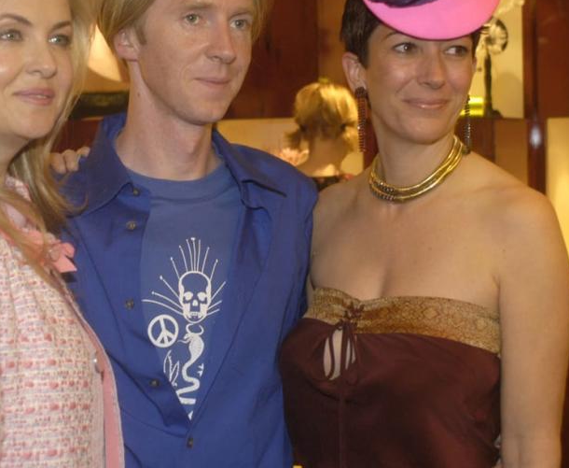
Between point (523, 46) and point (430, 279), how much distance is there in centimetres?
413

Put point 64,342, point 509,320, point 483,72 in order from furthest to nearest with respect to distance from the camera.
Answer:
point 483,72
point 509,320
point 64,342

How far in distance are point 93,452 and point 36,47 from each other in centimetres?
63

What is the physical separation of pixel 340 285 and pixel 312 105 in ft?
10.5

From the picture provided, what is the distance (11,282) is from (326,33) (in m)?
4.45

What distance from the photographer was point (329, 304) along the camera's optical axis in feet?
7.35

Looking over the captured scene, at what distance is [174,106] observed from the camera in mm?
2240

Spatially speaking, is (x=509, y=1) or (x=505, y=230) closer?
(x=505, y=230)

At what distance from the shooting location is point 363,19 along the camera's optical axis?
2.28 metres

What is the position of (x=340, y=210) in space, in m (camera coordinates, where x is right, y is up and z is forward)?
(0.12, 0.05, 2.42)

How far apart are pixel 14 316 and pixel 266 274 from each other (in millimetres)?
732

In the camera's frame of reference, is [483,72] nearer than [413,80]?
No

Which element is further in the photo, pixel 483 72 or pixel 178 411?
pixel 483 72

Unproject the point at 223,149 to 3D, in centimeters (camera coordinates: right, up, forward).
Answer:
(-13, 18, 233)

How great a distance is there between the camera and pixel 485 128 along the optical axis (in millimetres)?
5021

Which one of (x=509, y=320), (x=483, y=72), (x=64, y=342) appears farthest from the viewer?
(x=483, y=72)

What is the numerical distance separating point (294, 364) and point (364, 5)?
0.74 meters

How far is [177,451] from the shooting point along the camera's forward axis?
6.80ft

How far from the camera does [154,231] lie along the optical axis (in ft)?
7.16

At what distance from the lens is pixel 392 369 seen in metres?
2.07

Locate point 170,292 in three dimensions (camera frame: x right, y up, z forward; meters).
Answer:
(-0.22, -0.11, 2.13)

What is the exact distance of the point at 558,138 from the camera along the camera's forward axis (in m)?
6.27

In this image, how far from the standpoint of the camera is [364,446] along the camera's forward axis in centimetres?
211
